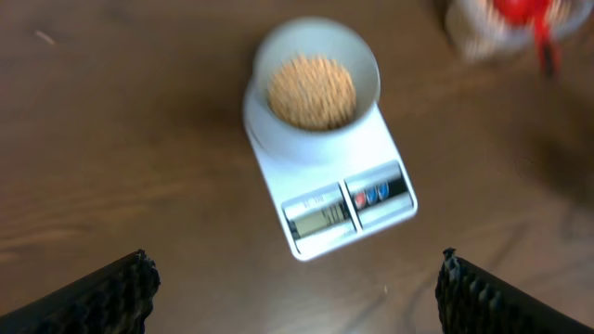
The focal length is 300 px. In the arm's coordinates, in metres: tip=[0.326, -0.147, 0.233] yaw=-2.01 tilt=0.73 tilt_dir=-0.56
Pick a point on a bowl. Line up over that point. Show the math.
Bowl: pixel (368, 71)
Spot straight below the gripper: (272, 257)
Error right in the picture ≈ 0.087 m
Error up in the picture ≈ 0.182 m
Picture right, in the arm's axes = (cos(yaw), sin(yaw)) = (cos(-2.01), sin(-2.01)) = (-0.425, -0.905)
Picture up, in the arm's axes = (-sin(yaw), cos(yaw)) = (0.905, -0.425)
Move = error right * picture right + error up * picture up = 0.087 * (-0.425, -0.905) + 0.182 * (0.905, -0.425) = (0.128, -0.156) m
New position = tip + move = (0.326, -0.147) + (0.128, -0.156) = (0.454, -0.303) m
Length of the move = sqrt(0.128^2 + (-0.156)^2) = 0.202 m
Lined up before moving (within 0.02 m)? 0.202 >= 0.02, so no
